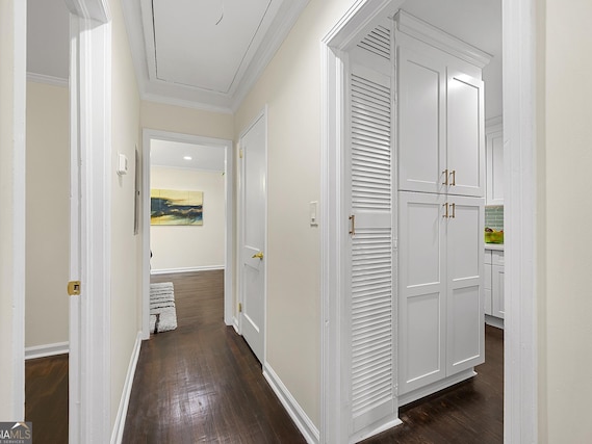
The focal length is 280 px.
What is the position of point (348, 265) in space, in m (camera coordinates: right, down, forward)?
(0.27, 0.23, 1.44)

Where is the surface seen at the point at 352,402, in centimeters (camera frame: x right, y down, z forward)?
(31, 98, 150)

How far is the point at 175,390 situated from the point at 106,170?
5.49 feet

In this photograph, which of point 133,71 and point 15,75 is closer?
point 15,75

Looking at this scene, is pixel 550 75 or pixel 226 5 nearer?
pixel 550 75

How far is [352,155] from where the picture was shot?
1.51m

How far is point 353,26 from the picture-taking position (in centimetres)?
127

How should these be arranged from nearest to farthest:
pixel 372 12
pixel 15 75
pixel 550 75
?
pixel 15 75
pixel 550 75
pixel 372 12

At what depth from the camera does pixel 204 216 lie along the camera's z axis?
717 centimetres

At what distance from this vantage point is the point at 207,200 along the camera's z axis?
720 cm

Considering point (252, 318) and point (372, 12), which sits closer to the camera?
point (372, 12)

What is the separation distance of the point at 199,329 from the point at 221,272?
3584 mm

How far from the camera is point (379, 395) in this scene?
1645mm

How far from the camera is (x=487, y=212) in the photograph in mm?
3898

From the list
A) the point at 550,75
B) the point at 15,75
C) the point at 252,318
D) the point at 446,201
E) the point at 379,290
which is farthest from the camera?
the point at 252,318

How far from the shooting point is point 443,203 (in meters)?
1.98

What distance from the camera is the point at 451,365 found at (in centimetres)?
202

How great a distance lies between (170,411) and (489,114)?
4.48 metres

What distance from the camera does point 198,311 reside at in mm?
3842

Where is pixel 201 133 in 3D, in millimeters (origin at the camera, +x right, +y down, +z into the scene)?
(-1083, -1013, 3171)

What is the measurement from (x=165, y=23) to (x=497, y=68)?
281cm

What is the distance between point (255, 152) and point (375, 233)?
1.51 m

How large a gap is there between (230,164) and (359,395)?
268 centimetres
